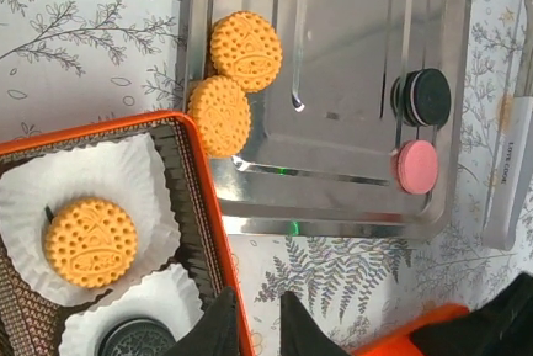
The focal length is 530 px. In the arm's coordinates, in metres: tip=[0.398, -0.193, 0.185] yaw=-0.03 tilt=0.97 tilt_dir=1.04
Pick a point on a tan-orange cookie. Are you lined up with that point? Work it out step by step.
Tan-orange cookie: pixel (94, 238)
Spot straight below the gripper: (90, 250)
Gap right in the picture ≈ 0.003 m
Gap up in the picture ≈ 0.006 m
Picture right, in the arm's axes = (cos(yaw), sin(yaw)) = (cos(-0.03), sin(-0.03)) = (1.000, -0.030)
Picture up, in the arm's axes = (-sin(yaw), cos(yaw)) = (0.030, 1.000)
Move = gap right × picture right + gap up × picture up = 0.003 × (1.000, -0.030) + 0.006 × (0.030, 1.000) = (0.003, 0.006) m
Goal = tip + move = (0.398, -0.193) + (0.003, 0.006) = (0.401, -0.187) m
Length of the move = √(0.003² + 0.006²) = 0.007 m
Lined up (within 0.02 m)? 0.007 < 0.02, so yes
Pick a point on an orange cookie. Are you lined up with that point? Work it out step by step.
Orange cookie: pixel (220, 110)
Spot straight below the gripper: (90, 250)
Gap right in the picture ≈ 0.077 m
Gap up in the picture ≈ 0.079 m
Picture right, in the arm's axes = (cos(yaw), sin(yaw)) = (cos(-0.03), sin(-0.03)) = (1.000, -0.030)
Picture up, in the arm's axes = (-sin(yaw), cos(yaw)) = (0.030, 1.000)
Move = gap right × picture right + gap up × picture up = 0.077 × (1.000, -0.030) + 0.079 × (0.030, 1.000) = (0.079, 0.077) m
Goal = tip + move = (0.398, -0.193) + (0.079, 0.077) = (0.477, -0.116) m
Length of the move = √(0.079² + 0.077²) = 0.110 m
Lined up (within 0.02 m)? 0.110 ≥ 0.02, so no
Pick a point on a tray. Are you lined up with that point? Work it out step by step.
Tray: pixel (3, 349)
Spot straight below the gripper: (90, 250)
Gap right in the picture ≈ -0.043 m
Gap up in the picture ≈ -0.048 m
Picture right, in the arm's axes = (cos(yaw), sin(yaw)) = (cos(-0.03), sin(-0.03)) = (1.000, -0.030)
Picture up, in the arm's axes = (-sin(yaw), cos(yaw)) = (0.030, 1.000)
Move = gap right × picture right + gap up × picture up = -0.043 × (1.000, -0.030) + (-0.048) × (0.030, 1.000) = (-0.044, -0.047) m
Goal = tip + move = (0.398, -0.193) + (-0.044, -0.047) = (0.354, -0.240) m
Length of the move = √((-0.044)² + (-0.047)²) = 0.064 m
Lined up (within 0.02 m)? 0.064 ≥ 0.02, so no
